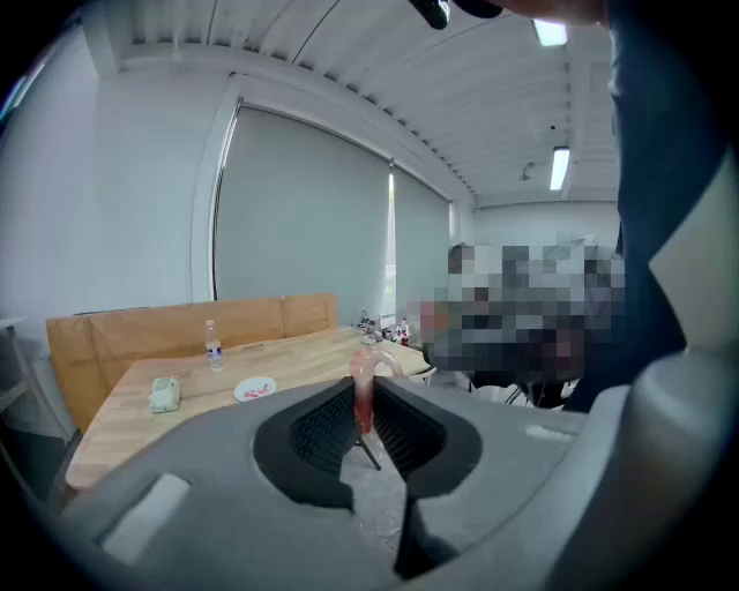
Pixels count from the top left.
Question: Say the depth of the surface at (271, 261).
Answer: 1.22m

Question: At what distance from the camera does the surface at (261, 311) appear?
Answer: 0.99m

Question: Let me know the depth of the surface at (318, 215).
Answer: 1.45m

